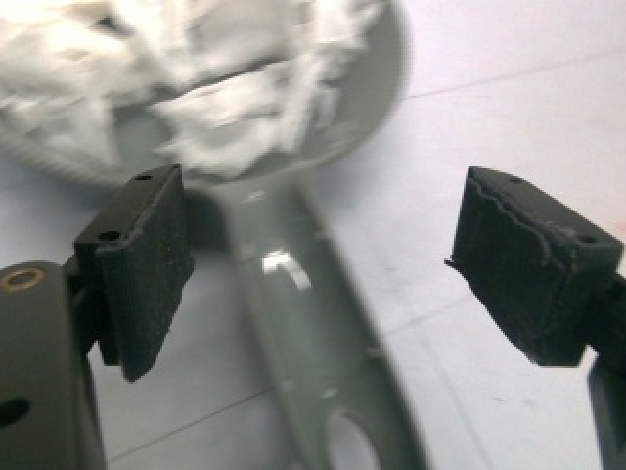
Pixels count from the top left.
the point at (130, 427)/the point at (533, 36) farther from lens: the point at (533, 36)
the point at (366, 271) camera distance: 0.155 meters
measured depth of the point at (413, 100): 0.199 meters
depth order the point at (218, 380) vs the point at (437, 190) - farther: the point at (437, 190)
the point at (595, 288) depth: 0.077 meters
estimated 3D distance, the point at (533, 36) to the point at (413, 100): 0.103 meters
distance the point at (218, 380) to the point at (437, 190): 0.114 meters
